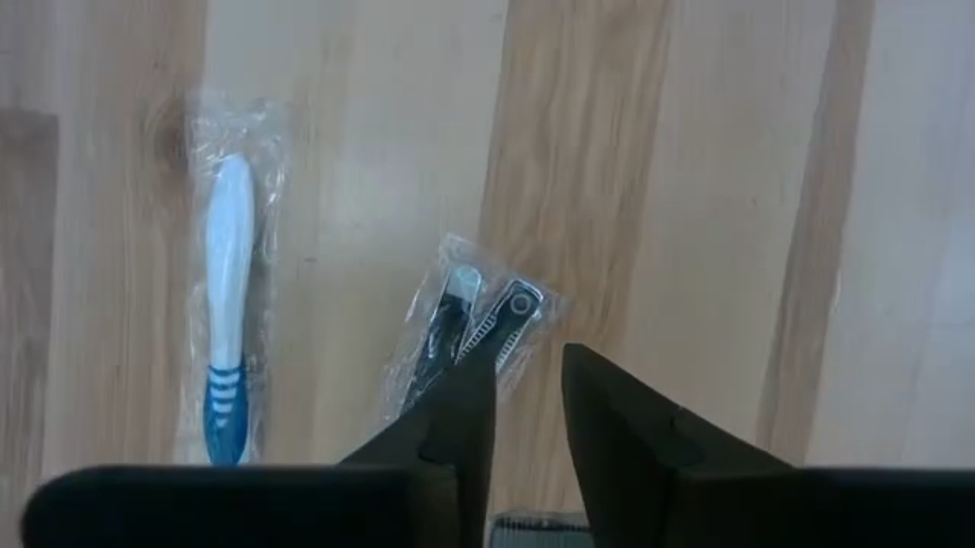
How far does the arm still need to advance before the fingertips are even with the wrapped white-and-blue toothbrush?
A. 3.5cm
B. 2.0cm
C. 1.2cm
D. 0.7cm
A
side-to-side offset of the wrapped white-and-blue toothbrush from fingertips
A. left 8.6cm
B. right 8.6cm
A
